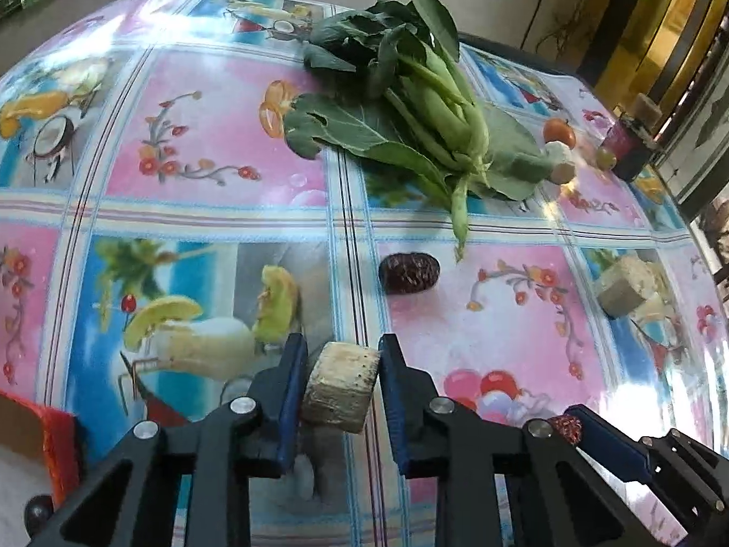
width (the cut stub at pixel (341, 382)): 0.019 m
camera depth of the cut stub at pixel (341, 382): 0.090 m
